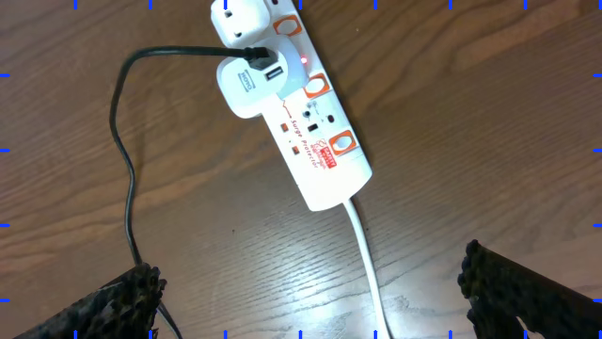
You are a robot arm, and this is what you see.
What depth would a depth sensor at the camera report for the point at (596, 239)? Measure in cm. 27.3
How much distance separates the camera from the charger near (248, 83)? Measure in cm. 23.4
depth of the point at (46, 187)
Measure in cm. 34.4
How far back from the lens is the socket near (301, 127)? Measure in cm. 26.8
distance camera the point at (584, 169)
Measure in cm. 26.5
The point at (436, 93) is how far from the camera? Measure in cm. 27.3
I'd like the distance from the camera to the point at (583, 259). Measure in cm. 27.7
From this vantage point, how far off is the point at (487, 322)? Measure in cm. 6.7
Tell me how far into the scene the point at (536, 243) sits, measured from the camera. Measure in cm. 28.0
